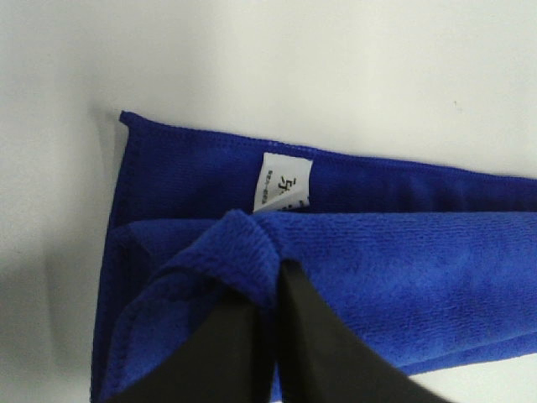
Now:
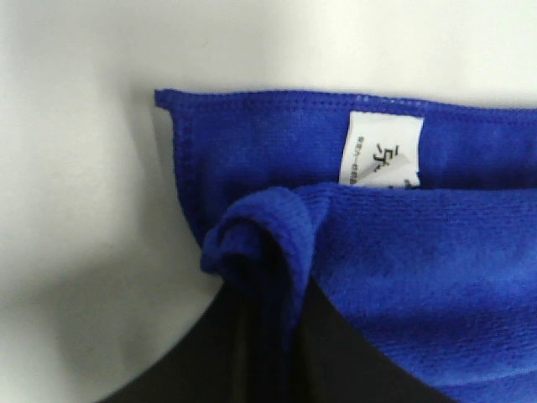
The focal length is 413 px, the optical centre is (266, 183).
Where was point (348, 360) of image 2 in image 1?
on the gripper
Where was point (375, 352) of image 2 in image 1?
on the gripper
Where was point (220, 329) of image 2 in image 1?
on the gripper
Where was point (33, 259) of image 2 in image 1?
out of view
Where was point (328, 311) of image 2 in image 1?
on the gripper
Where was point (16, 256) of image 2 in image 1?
out of view
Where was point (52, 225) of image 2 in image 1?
out of view
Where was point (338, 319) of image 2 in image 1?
on the gripper
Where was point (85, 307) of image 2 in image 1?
out of view
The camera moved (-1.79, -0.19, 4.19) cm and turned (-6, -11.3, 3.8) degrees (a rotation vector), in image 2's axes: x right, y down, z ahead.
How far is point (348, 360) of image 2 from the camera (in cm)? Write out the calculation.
Same point in image 1: it moves with the camera, so can't triangulate
Depth ≈ 7.1 cm
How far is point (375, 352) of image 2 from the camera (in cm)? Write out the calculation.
Same point in image 1: it moves with the camera, so can't triangulate
Depth ≈ 7.5 cm
